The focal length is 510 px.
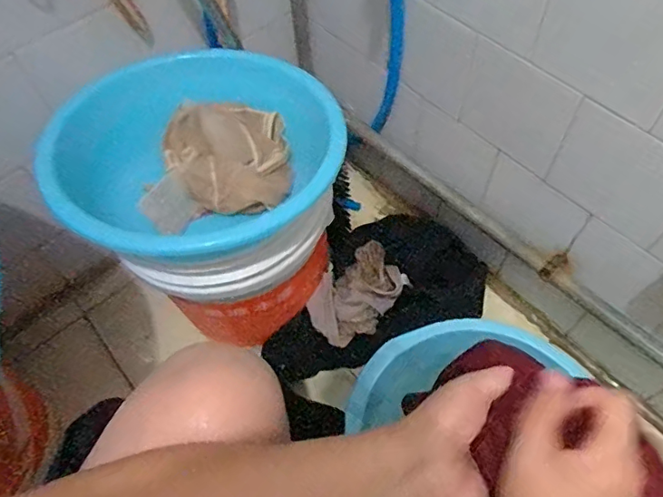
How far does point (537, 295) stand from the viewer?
90.4 centimetres

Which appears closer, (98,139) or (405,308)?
(98,139)

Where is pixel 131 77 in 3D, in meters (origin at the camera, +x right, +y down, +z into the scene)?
(-0.265, -0.226, 0.684)

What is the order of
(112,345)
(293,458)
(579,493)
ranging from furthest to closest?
(112,345), (293,458), (579,493)

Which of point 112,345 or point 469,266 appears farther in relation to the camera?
point 112,345

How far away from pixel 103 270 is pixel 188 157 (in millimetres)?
412

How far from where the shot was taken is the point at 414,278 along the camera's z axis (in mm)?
913

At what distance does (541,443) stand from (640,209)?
0.409m

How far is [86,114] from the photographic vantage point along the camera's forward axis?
65.7 cm

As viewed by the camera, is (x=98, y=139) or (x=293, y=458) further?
(x=98, y=139)

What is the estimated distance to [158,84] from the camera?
711 mm

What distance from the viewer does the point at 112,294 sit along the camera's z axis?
0.992 m

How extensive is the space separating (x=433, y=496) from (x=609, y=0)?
462 mm

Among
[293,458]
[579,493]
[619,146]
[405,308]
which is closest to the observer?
[579,493]

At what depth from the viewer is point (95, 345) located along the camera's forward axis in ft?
3.320

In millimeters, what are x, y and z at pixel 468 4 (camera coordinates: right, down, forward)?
(163, -290, 612)

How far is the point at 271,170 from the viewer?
68.3 cm

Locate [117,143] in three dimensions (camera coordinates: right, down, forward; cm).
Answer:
(-28.8, -14.1, 69.6)

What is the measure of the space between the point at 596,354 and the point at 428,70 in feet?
1.797

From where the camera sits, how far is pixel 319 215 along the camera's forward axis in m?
0.650

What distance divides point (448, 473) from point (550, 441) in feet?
0.217

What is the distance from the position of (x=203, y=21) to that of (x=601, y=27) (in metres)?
0.548

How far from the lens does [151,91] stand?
0.711 meters
